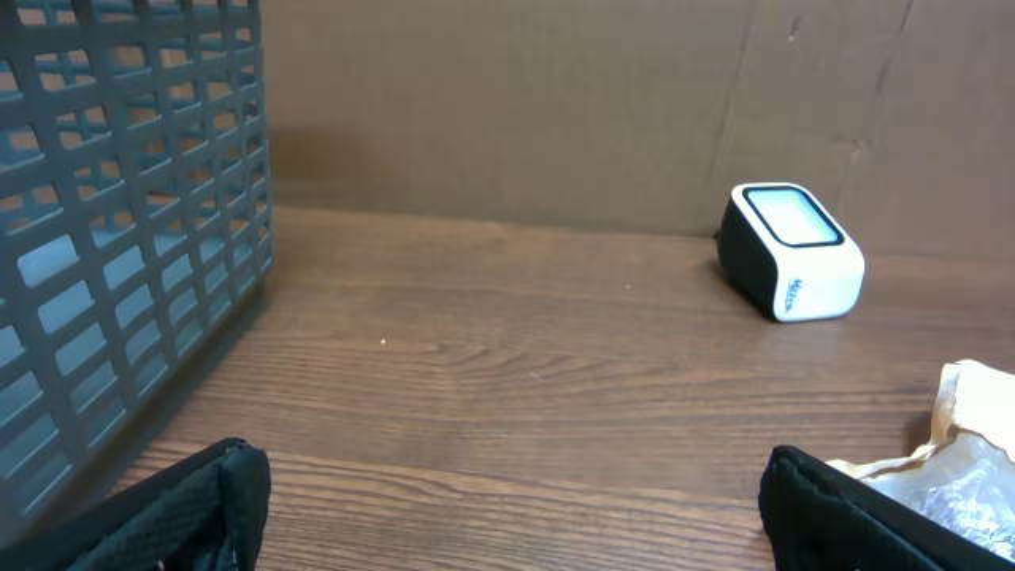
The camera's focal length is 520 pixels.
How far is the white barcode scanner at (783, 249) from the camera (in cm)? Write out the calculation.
Actual span ≈ 14.6 cm
Edge pixels: (729, 195), (846, 312)
Apparent span = √((846 - 729)² + (312 - 195)²) = 165 px
Depth = focal length · actual span / apparent span = 520 · 14.6 / 165 = 46.0 cm
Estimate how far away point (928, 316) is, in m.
0.471
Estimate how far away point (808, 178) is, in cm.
56.8
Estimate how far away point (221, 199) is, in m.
0.329
